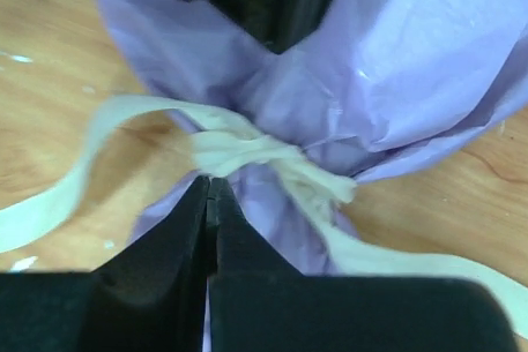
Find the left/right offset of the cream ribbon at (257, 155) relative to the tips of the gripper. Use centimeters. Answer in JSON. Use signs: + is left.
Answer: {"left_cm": -1.5}
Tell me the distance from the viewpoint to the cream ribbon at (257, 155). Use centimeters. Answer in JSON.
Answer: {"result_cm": 18.8}
